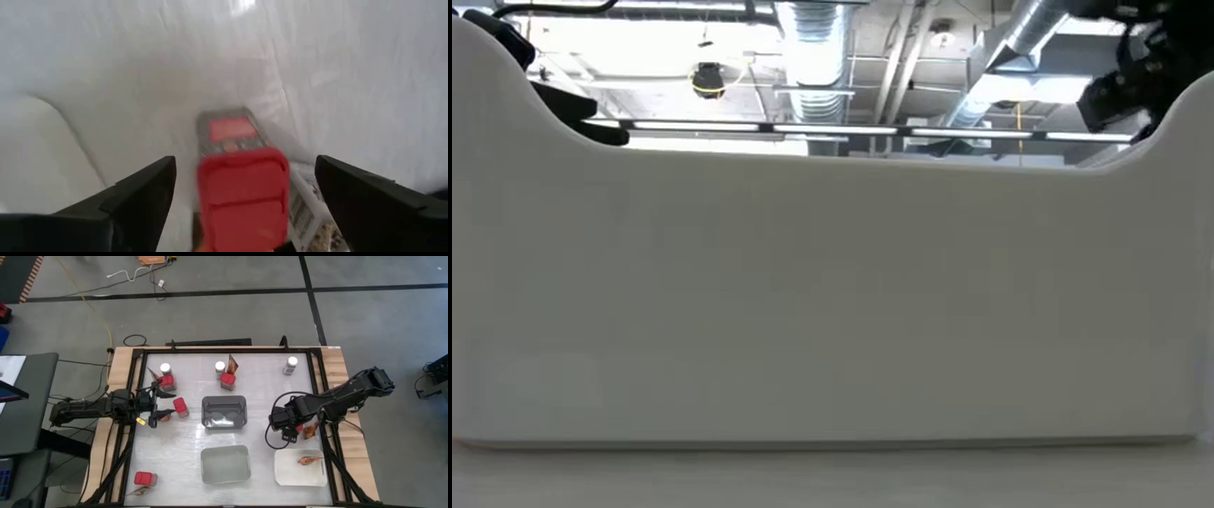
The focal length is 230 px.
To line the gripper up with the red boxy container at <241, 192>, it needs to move 0.4 centimetres left.
